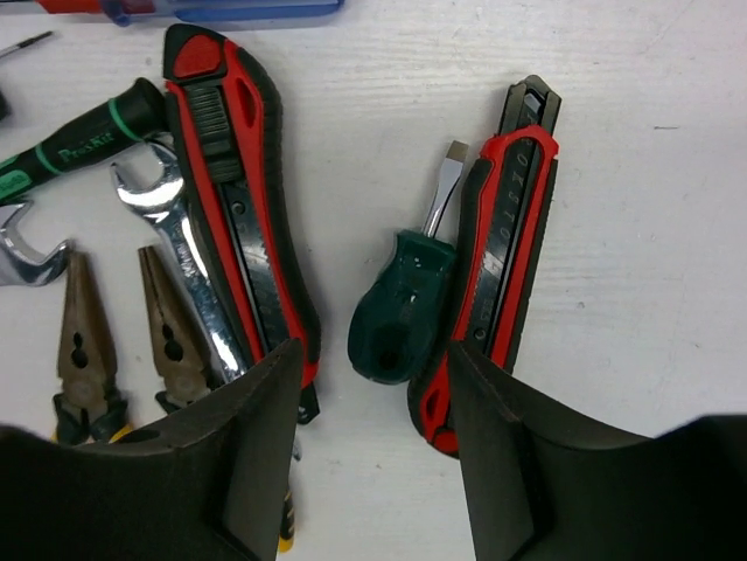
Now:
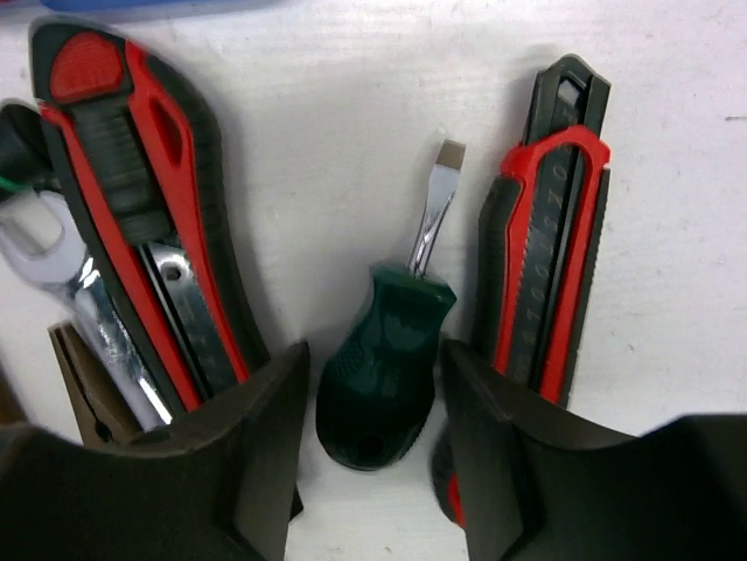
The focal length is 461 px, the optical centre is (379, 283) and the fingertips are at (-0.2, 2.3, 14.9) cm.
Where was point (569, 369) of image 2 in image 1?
[521, 313]
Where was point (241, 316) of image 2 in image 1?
[285, 246]
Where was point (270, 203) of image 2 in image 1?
[312, 166]
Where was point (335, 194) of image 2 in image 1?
[360, 164]
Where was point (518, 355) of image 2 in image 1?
[483, 300]
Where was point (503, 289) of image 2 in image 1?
[474, 244]
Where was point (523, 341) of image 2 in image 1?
[488, 288]
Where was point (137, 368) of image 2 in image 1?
[202, 281]
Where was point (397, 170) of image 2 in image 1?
[408, 150]
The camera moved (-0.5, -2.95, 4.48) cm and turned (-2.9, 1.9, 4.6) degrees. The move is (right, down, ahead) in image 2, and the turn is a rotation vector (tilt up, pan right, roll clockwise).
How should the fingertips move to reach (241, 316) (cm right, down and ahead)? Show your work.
In image 1: (285, 246)
Lens distortion: small
Corrected for the turn = (285, 246) rotated by (2.9, -1.9, -4.6) degrees = (265, 230)
Shift in y = 230 − 316 = -86 px
Pixels from centre = 230 − 283 = -53 px
Depth = (focal length × move down − pixels from centre × move ahead) / shift = (461 × (-2.95) − (-53) × 4.48) / (-86) = (-1359.95 − (-237.44)) / (-86) = -1122.51 / (-86) = 13.1 cm
Right of the camera = (x − centre x) × depth / focal length = (241 − 379) × 13.1 / 461 = -3.9 cm
Down from the camera = (y − centre y) × depth / focal length = (316 − 283) × 13.1 / 461 = 0.9 cm
Offset = (right, down, depth) − fingertips = (-3.9, 0.9, 13.1) − (-0.2, 2.3, 14.9) = (-3.7, -1.4, -1.8) cm
Is that point where the fingertips would close? no
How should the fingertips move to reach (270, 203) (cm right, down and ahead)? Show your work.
In image 1: (312, 166)
Lens distortion: small
Corrected for the turn = (312, 166) rotated by (2.9, -1.9, -4.6) degrees = (285, 147)
Shift in y = 147 − 203 = -56 px
Pixels from centre = 147 − 283 = -136 px
Depth = (focal length × move down − pixels from centre × move ahead) / shift = (461 × (-2.95) − (-136) × 4.48) / (-56) = (-1359.95 − (-609.28)) / (-56) = -750.67 / (-56) = 13.4 cm
Right of the camera = (x − centre x) × depth / focal length = (270 − 379) × 13.4 / 461 = -3.2 cm
Down from the camera = (y − centre y) × depth / focal length = (203 − 283) × 13.4 / 461 = -2.3 cm
Offset = (right, down, depth) − fingertips = (-3.2, -2.3, 13.4) − (-0.2, 2.3, 14.9) = (-3.0, -4.6, -1.5) cm
Is that point where the fingertips would close? no
